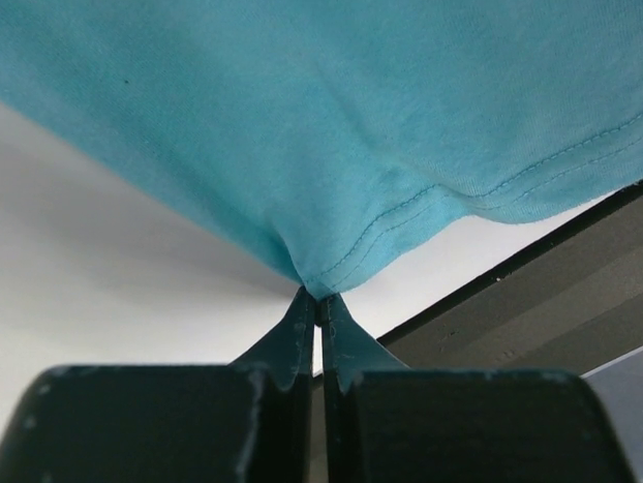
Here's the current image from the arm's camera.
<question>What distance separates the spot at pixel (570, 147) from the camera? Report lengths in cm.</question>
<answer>About 10.6 centimetres.</answer>
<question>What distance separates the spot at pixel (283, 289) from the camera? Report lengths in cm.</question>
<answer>About 14.9 centimetres.</answer>
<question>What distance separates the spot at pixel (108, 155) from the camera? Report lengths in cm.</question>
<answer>About 10.2 centimetres.</answer>
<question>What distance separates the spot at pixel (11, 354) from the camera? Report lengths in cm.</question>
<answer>About 14.8 centimetres.</answer>
